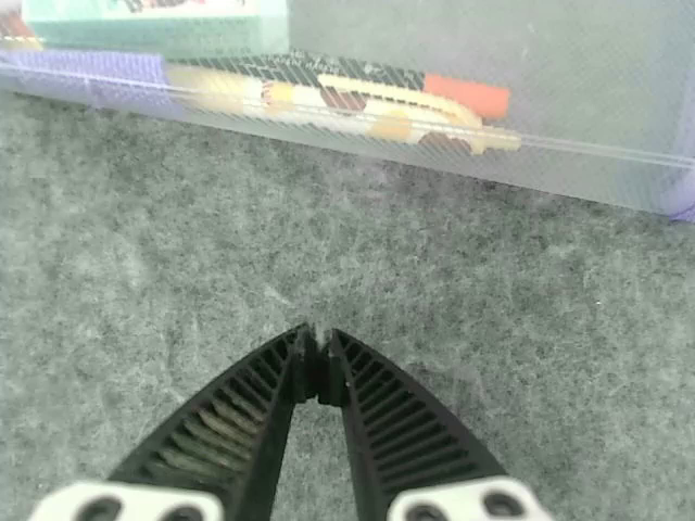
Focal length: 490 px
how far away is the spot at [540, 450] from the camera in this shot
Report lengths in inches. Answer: 5.4 inches
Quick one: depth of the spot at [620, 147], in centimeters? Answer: 15.1 centimeters
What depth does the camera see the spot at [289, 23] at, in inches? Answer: 5.9 inches
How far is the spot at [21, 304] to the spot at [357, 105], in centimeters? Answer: 10.9 centimeters
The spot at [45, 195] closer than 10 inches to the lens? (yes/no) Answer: yes
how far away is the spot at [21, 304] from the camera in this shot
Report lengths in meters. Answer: 0.133 meters
